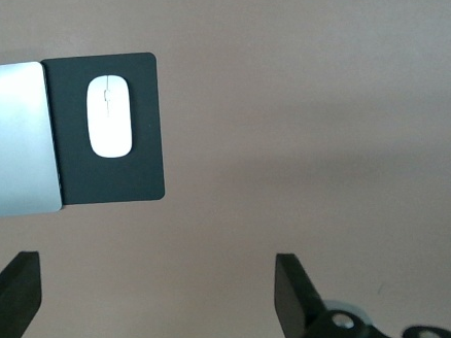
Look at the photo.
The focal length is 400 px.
How should the TCP move, along its own three axes, to reach the mouse, in cm? Use a full sentence.
=> The move that takes the tool tip to the mouse, in its own frame, is 9.3 cm to the left, 5.9 cm up and 39.1 cm forward.
